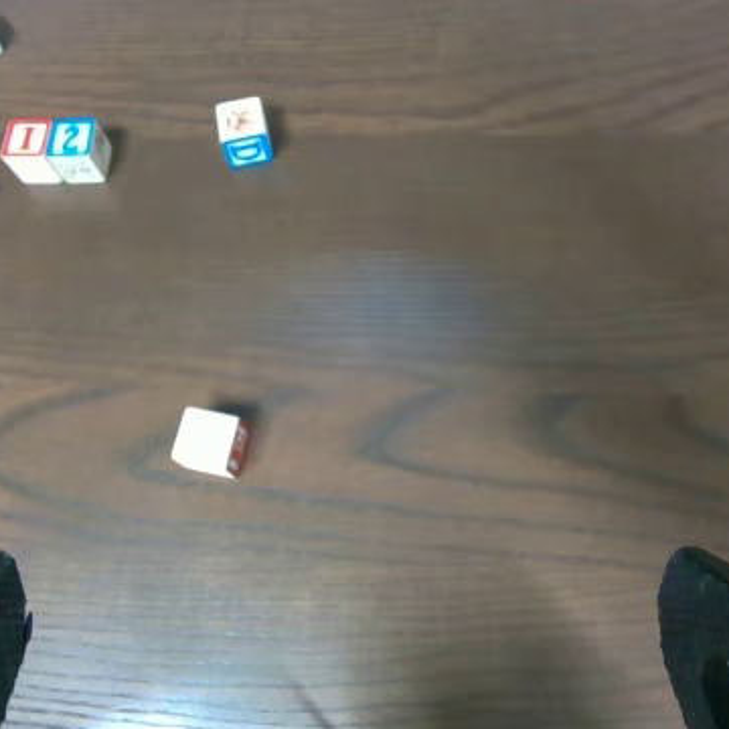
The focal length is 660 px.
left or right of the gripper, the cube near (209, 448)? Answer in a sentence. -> I'm going with left.
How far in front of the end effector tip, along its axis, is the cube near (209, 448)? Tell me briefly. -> Approximately 9.0 inches.
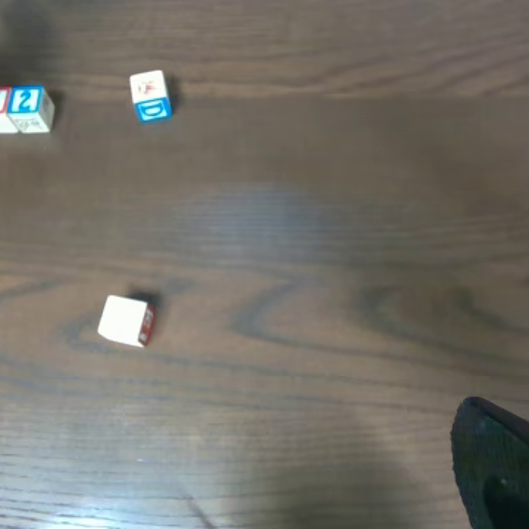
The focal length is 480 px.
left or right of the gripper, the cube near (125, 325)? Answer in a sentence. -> I'm going with left.
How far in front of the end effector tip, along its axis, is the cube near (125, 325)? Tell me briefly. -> Approximately 9.0 inches.
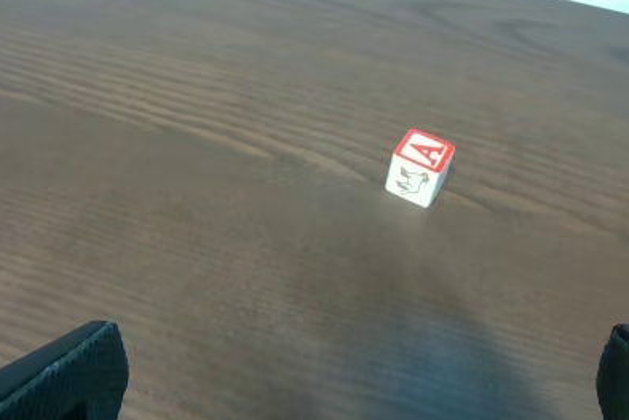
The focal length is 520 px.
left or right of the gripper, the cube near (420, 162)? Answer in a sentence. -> I'm going with right.
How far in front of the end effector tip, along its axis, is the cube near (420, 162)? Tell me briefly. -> Approximately 8.1 inches.
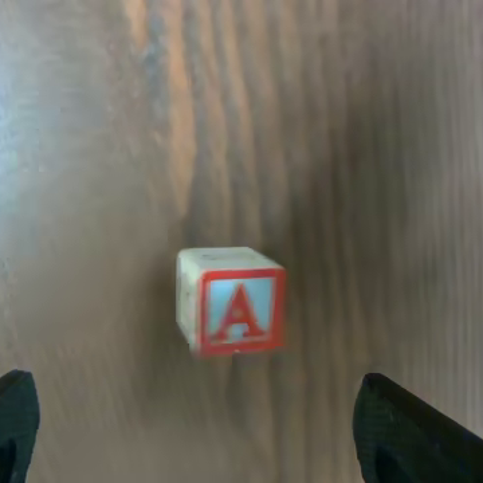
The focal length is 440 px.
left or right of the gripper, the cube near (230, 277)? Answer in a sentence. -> I'm going with right.
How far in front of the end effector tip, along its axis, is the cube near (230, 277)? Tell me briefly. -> Approximately 2.1 inches.
